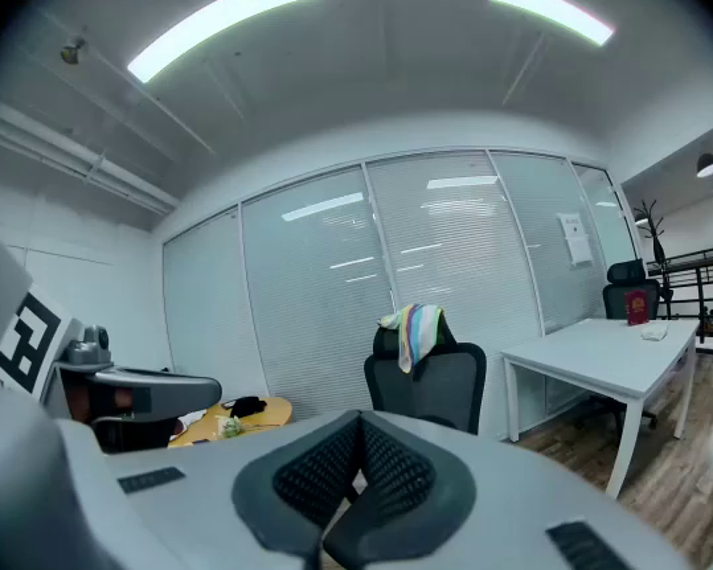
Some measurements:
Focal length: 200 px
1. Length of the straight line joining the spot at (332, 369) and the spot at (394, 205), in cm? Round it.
Approximately 120 centimeters.
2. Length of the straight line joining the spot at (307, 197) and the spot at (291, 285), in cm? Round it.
Approximately 66 centimeters.
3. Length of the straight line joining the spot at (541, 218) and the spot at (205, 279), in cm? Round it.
Approximately 274 centimeters.
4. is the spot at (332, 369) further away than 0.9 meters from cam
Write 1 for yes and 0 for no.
1
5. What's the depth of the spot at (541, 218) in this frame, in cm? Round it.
Depth: 120 centimeters.
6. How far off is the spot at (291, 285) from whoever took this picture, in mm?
The depth is 1356 millimeters.
